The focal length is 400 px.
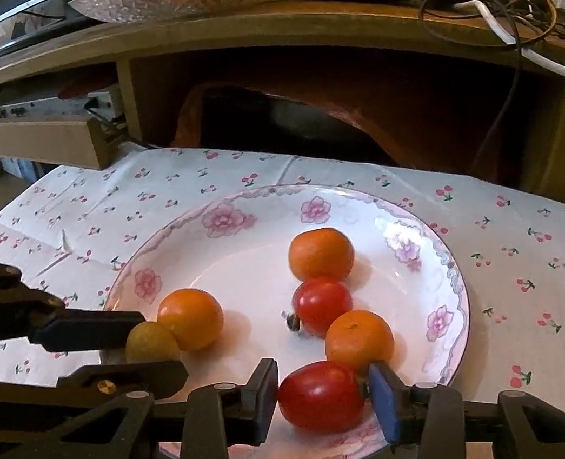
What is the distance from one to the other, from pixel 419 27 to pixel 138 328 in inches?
10.30

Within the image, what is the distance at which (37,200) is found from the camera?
0.361 m

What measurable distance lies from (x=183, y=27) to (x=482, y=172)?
321 mm

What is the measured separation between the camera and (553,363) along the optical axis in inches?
6.50

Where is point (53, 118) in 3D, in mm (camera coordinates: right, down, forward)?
(-268, -134, 401)

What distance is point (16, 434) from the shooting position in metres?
0.082

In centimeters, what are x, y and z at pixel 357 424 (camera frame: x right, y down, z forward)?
(2.9, 7.6, 14.3)

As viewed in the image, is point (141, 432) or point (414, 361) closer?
point (141, 432)

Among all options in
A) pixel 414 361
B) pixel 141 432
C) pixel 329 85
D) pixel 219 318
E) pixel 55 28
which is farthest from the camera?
pixel 55 28

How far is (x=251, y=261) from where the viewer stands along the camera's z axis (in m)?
0.242

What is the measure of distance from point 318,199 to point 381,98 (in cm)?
16.6

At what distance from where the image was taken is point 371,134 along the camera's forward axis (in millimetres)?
346

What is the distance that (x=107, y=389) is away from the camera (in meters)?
0.119

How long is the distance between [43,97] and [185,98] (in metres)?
0.216

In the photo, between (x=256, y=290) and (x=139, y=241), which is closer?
(x=256, y=290)

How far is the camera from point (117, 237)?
0.969 ft

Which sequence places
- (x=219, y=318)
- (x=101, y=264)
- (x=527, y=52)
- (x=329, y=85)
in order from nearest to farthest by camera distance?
1. (x=219, y=318)
2. (x=527, y=52)
3. (x=101, y=264)
4. (x=329, y=85)

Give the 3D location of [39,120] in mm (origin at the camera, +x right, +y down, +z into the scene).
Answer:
(-294, -137, 408)

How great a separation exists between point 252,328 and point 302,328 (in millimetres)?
27

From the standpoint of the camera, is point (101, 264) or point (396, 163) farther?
point (396, 163)

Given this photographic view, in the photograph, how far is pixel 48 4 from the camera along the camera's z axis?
2.431 feet

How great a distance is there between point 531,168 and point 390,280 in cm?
22.1

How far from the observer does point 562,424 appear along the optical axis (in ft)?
0.198
